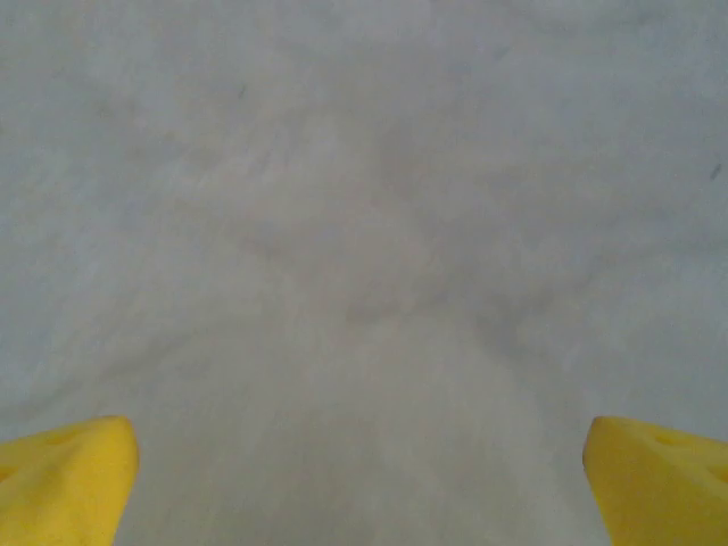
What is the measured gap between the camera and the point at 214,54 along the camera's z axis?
0.173m

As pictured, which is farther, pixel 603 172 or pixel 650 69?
pixel 650 69

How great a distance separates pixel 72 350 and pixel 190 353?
3.4cm

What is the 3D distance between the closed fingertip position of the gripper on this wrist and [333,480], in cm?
3.7

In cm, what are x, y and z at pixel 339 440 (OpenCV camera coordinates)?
(-0.5, 4.7, 12.5)

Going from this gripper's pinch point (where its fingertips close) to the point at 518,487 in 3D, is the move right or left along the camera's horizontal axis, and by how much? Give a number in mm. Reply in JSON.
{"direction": "right", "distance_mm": 44}

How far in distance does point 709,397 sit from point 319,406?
120 mm

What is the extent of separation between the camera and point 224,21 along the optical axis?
180 mm

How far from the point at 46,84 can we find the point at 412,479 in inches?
7.31

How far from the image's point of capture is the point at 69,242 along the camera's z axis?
5.56 inches

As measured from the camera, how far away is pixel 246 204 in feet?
0.493

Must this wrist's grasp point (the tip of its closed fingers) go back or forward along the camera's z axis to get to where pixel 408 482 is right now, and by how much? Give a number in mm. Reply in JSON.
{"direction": "forward", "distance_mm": 30}

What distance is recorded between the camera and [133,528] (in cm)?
11.4

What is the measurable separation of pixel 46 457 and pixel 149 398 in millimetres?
55

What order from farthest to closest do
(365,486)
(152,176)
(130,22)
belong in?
(130,22), (152,176), (365,486)

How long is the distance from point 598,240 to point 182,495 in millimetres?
153

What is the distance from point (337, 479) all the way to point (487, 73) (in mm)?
159

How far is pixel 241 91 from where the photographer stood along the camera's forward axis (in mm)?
167

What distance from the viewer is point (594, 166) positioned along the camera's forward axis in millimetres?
166

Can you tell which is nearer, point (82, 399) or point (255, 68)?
point (82, 399)

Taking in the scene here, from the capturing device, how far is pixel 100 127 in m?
0.157

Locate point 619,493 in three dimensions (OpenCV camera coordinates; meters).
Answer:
(0.049, 0.041, 0.083)

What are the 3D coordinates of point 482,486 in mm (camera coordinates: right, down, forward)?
(35, 59, 124)

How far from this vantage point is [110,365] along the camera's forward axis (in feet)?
0.422

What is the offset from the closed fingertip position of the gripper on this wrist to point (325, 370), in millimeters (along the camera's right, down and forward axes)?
(-10, -7, 39)

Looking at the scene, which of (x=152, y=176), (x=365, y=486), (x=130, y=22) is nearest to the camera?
(x=365, y=486)

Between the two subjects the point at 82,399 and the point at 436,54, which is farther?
the point at 436,54
